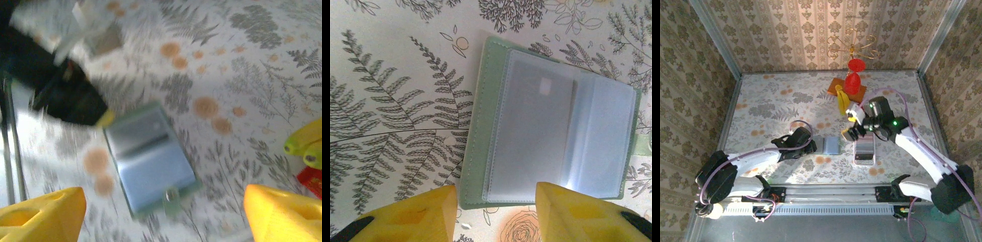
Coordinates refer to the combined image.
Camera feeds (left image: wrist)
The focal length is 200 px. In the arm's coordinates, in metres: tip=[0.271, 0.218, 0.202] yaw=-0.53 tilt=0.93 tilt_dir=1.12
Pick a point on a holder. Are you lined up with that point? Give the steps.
Holder: at (151, 161)
Going straight down, the gripper lands at: (180, 214)
Gap right in the image ≈ -0.037 m
Gap up in the image ≈ 0.070 m
Image right, in the arm's axes = (cos(yaw), sin(yaw)) = (cos(-0.53), sin(-0.53)) = (0.863, -0.506)
Image up, in the arm's axes = (-sin(yaw), cos(yaw)) = (0.506, 0.863)
Move = gap right · image right + gap up · image up = -0.037 · (0.863, -0.506) + 0.070 · (0.506, 0.863) = (0.003, 0.079) m
Target = tip + move = (0.271, 0.218) + (0.003, 0.079) = (0.274, 0.297) m
Length of the move = √(0.003² + 0.079²) = 0.079 m
Lined up (within 0.02 m)? 0.079 ≥ 0.02, so no
